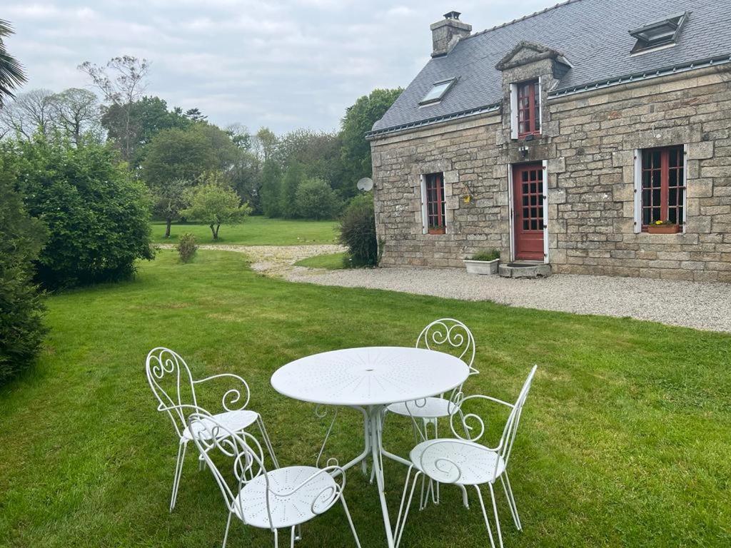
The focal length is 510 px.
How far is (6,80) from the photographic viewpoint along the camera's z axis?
31.6 ft

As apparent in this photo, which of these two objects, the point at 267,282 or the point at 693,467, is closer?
the point at 693,467

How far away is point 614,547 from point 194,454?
2.73 meters

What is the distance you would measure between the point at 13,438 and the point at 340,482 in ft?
8.95

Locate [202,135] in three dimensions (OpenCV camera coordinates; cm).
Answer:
(-1274, -1084, 3994)

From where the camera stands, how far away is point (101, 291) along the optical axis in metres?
10.7

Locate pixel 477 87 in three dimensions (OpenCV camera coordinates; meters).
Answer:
(2.77, -4.63, 12.67)

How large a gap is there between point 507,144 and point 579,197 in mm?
2011

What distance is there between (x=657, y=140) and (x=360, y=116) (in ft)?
100

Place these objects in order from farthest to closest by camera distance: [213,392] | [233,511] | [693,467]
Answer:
[213,392], [693,467], [233,511]

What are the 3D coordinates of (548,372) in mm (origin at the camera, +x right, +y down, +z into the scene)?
(1789, 959, 4996)

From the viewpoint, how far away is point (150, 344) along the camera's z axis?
257 inches

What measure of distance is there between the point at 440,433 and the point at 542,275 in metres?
7.68

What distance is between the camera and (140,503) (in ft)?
10.1

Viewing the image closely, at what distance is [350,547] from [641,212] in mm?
9236

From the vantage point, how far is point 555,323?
6840 mm

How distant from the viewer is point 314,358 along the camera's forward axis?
3.38 metres

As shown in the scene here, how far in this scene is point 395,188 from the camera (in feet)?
45.1

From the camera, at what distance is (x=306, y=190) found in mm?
37062

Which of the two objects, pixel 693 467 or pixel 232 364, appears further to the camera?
pixel 232 364

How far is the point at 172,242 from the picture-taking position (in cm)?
2564

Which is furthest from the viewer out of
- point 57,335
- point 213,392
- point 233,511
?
point 57,335

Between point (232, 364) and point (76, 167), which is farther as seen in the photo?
point (76, 167)
